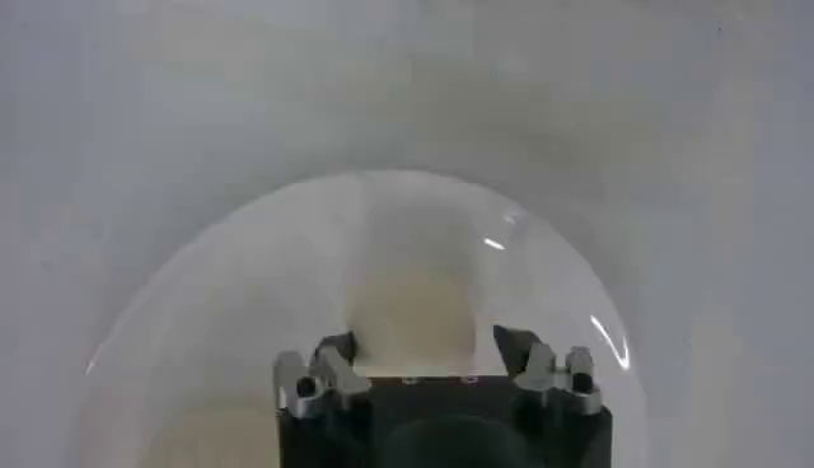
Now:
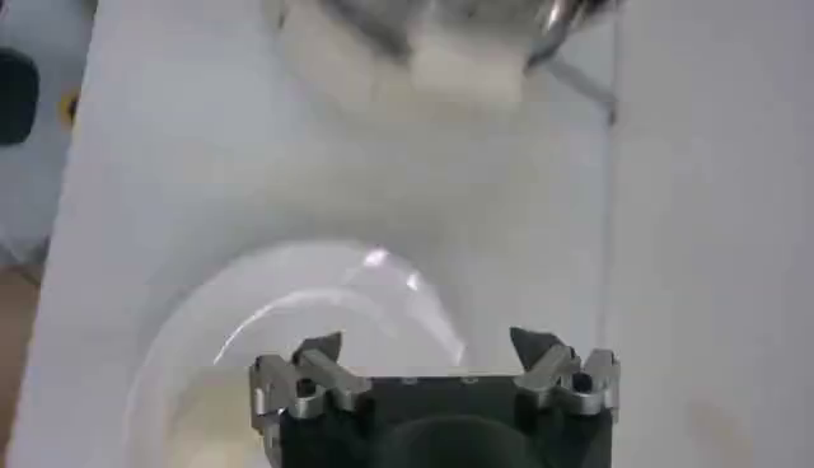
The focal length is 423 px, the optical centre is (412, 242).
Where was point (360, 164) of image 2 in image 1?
[464, 58]
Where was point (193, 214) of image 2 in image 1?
[193, 133]
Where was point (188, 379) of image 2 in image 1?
[184, 405]
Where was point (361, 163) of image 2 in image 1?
[467, 56]
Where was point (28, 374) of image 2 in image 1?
out of view
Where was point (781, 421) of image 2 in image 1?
out of view
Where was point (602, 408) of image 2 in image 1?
on the gripper
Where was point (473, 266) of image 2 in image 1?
[643, 233]
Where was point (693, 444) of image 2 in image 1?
out of view
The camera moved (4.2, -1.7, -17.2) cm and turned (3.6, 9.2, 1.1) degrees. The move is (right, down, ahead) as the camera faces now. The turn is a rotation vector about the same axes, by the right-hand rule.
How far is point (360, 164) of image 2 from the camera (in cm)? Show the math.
Match in image 1: (464, 58)
Lens distortion: small
Corrected for the turn = (464, 58) rotated by (-3.6, -9.2, -1.1) degrees = (392, 90)
Shift in y = 90 - 164 = -74 px
Pixels from centre = 90 - 242 = -152 px
Depth = (focal length * move down - pixels from centre * move ahead) / shift = (423 * (-1.7) - (-152) * (-17.2)) / (-74) = (-719.1 - 2614.4) / (-74) = -3333.5 / (-74) = 45.0 cm
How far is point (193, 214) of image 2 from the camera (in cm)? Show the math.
Match in image 1: (193, 133)
Lens distortion: small
Corrected for the turn = (193, 133) rotated by (-3.6, -9.2, -1.1) degrees = (100, 156)
Shift in x = 100 - 193 = -93 px
Pixels from centre = 100 - 412 = -312 px
Depth = (focal length * move right - pixels from centre * move ahead) / shift = (423 * 4.2 - (-312) * (-17.2)) / (-93) = (1776.6 - 5366.4) / (-93) = -3589.8 / (-93) = 38.6 cm
